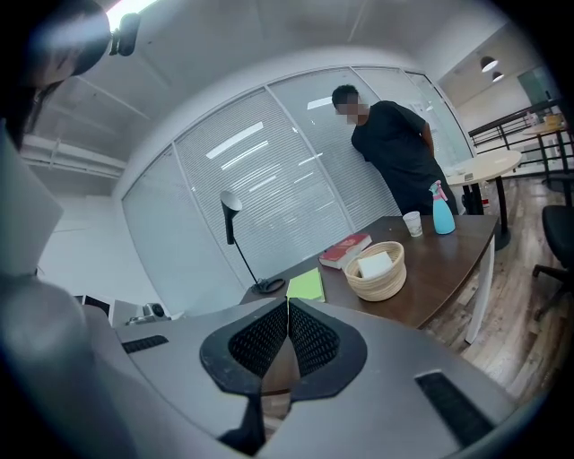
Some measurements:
Estimate how far from the lens the point at [355, 257] is. 431mm
How long would a straight line from the point at [212, 189] to the point at [355, 257] be? 1156mm
how far is it the point at [178, 291] to the point at [382, 230] 1837mm
